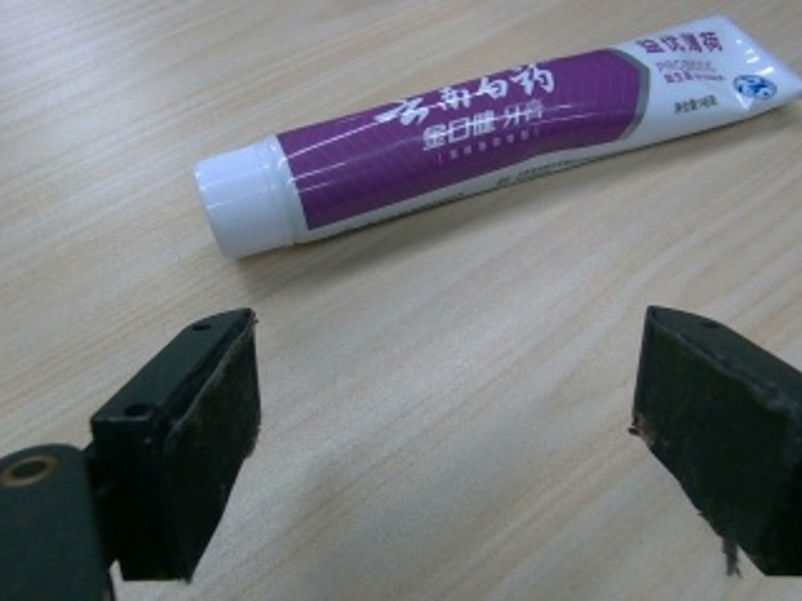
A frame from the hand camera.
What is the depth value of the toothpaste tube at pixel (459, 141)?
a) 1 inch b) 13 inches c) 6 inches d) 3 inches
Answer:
c
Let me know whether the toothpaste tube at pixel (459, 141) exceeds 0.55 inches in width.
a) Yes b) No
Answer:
a
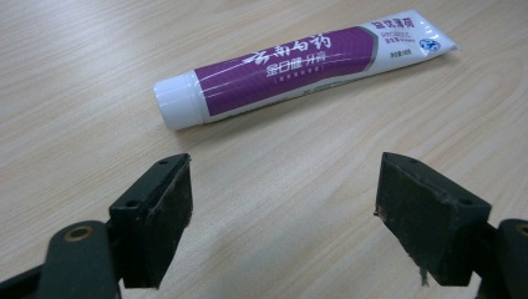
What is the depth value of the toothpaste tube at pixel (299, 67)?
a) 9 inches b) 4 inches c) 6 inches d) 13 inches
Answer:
c
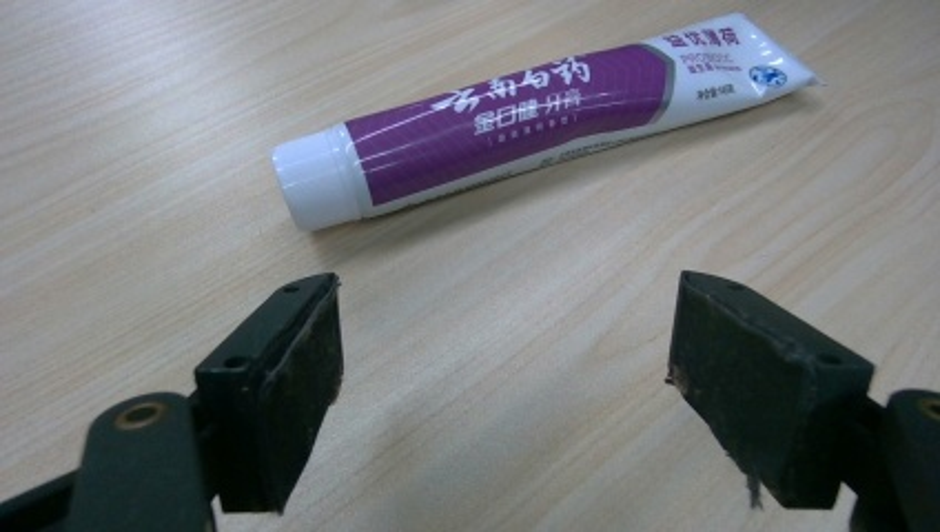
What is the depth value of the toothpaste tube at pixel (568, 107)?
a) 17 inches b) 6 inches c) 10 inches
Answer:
b
